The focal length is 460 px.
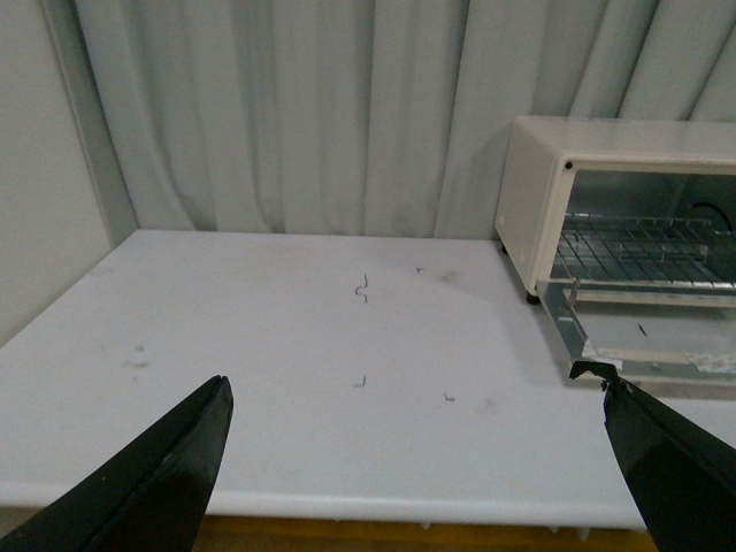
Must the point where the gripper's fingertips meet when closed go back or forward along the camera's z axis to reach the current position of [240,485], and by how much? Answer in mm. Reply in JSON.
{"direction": "forward", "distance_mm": 253}

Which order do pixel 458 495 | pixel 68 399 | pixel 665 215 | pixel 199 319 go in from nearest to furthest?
1. pixel 458 495
2. pixel 68 399
3. pixel 199 319
4. pixel 665 215

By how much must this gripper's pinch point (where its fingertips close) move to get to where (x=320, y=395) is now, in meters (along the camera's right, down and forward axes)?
(-0.054, 0.087, 0.340)

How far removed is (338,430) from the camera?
40.5cm

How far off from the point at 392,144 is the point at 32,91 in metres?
0.440

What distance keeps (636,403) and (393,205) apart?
24.88 inches

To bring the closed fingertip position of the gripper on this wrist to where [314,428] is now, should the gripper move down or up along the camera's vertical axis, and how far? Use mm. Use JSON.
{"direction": "down", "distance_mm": 108}

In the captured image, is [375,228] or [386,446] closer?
[386,446]

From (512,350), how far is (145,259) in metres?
0.521

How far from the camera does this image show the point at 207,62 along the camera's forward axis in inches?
23.50

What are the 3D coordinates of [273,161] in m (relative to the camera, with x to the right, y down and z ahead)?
(-0.140, -0.180, 0.681)

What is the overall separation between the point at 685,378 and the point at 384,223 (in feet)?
1.470

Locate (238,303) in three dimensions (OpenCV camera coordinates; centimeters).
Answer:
(-16.1, 2.6, 57.4)

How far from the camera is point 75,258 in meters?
0.606

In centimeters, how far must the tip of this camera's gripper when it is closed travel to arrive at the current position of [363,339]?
41.5

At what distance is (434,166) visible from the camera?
0.665 meters

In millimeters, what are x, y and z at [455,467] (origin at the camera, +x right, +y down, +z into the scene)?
(72, 151, 374)

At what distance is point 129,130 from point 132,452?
2.263 feet

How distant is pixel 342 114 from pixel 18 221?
41.0cm

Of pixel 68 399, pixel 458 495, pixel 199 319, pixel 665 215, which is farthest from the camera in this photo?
pixel 665 215

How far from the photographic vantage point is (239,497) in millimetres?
347

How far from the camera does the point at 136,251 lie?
68.8cm

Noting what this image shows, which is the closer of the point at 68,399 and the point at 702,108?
the point at 68,399

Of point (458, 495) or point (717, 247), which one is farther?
point (717, 247)

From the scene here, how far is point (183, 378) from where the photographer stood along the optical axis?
0.458m

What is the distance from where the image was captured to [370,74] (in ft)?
1.980

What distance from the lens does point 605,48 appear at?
1.892ft
